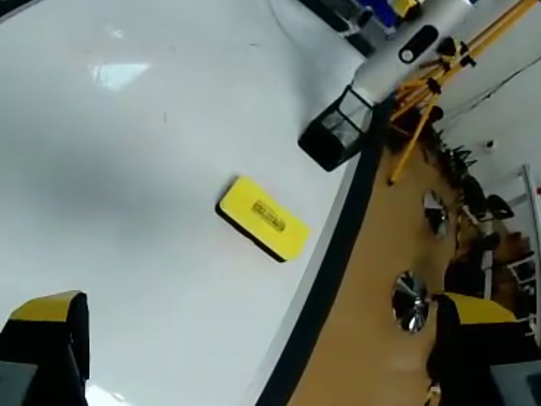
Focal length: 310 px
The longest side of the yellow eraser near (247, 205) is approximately 11 centimetres.
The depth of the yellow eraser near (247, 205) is 35 centimetres.
